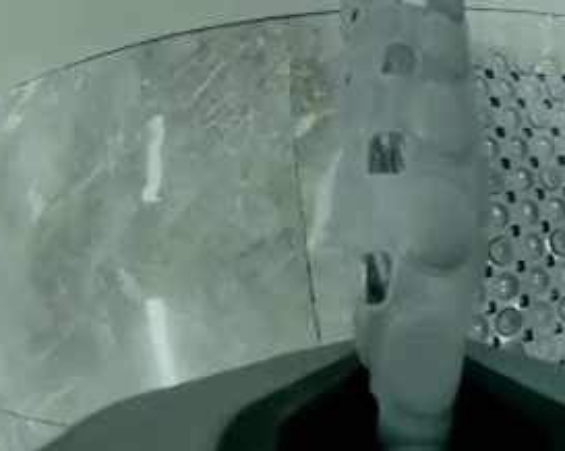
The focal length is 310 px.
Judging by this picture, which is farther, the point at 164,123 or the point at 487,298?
the point at 164,123

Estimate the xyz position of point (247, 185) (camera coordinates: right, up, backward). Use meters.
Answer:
(-0.027, 0.030, -0.247)

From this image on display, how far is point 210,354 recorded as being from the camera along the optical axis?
0.242 metres

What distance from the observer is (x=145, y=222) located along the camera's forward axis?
26.5 cm

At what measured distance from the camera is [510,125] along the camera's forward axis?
192 mm

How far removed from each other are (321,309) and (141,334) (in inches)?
5.78

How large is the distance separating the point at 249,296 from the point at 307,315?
0.145ft

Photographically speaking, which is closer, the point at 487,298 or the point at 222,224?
the point at 487,298

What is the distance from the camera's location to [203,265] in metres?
0.249

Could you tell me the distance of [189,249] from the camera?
253 millimetres

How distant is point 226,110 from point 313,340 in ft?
0.624

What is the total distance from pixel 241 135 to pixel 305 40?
100 mm

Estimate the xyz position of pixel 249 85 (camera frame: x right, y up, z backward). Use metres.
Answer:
(-0.032, 0.114, -0.257)

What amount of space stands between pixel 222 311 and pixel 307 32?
9.40 inches

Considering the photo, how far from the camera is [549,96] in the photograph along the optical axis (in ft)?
0.603

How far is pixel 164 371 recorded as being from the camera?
252 millimetres

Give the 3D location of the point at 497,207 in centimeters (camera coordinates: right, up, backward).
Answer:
(15.4, 1.0, -19.0)

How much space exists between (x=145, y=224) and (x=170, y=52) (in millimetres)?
156

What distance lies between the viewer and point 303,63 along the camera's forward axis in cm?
24.7

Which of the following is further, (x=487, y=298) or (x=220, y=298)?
(x=220, y=298)

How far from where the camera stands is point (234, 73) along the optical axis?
262 mm
